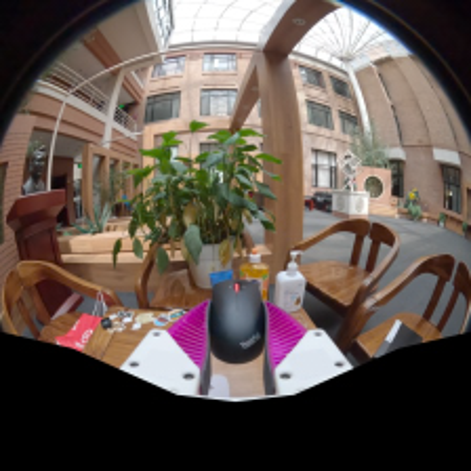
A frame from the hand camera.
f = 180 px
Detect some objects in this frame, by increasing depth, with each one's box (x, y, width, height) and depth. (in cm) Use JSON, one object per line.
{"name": "orange liquid bottle", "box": [240, 248, 29, 53], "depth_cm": 48.3}
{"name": "blue packet", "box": [210, 269, 23, 19], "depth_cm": 49.1}
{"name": "blue packet", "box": [153, 313, 17, 13], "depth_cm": 50.0}
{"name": "white pump bottle", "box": [275, 250, 32, 63], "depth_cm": 50.4}
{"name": "wooden chair", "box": [290, 219, 110, 132], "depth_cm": 92.8}
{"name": "wooden chair", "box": [135, 231, 119, 78], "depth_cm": 106.2}

